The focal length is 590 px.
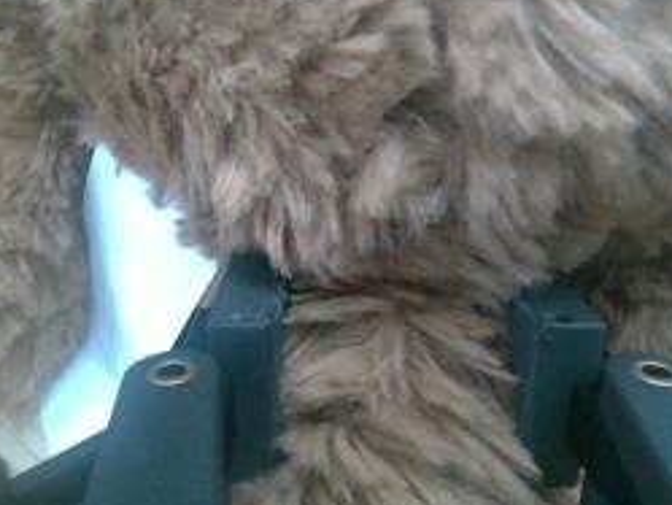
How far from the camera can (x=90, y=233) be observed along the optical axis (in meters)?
0.12

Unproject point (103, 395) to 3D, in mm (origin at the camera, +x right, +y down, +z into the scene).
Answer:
(-49, 30, 122)

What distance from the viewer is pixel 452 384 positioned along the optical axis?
0.08 metres

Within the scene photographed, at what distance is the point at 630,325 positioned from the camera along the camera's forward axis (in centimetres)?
9.0

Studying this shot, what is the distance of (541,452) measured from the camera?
0.08 m

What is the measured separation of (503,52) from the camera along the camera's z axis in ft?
0.23

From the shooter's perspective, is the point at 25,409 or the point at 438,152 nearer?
the point at 438,152

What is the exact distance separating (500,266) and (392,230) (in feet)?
0.05

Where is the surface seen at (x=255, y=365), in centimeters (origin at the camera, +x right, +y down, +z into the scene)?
(-1.0, 1.5, 7.6)

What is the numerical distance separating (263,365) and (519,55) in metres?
0.05

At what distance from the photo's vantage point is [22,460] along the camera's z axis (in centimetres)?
11.1

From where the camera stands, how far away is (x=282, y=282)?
85mm

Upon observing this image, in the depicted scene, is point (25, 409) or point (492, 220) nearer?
point (492, 220)

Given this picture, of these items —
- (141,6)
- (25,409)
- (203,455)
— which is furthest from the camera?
(25,409)

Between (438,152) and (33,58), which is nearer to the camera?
(438,152)

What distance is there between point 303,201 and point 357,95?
0.02 m

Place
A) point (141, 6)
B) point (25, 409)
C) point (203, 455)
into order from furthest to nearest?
point (25, 409) > point (141, 6) > point (203, 455)

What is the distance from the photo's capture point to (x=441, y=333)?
0.08 meters

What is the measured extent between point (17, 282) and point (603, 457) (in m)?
0.10

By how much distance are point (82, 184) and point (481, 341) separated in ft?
0.26

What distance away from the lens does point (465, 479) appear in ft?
0.25

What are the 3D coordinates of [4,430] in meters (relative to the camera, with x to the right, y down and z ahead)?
(-0.065, 0.035, 0.114)

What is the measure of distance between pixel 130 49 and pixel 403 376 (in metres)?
0.06
